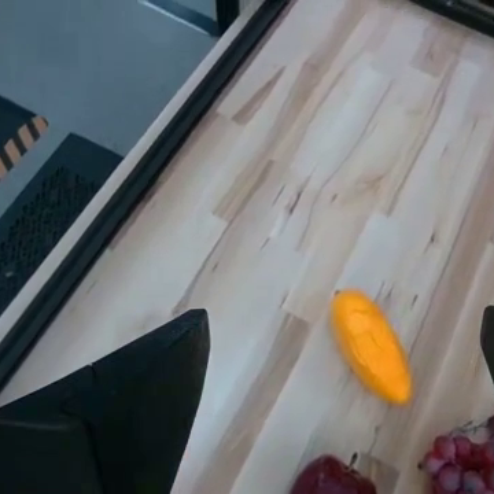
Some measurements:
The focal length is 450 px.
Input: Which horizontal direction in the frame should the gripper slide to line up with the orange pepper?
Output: right
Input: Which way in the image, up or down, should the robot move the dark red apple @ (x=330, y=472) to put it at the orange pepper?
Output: up
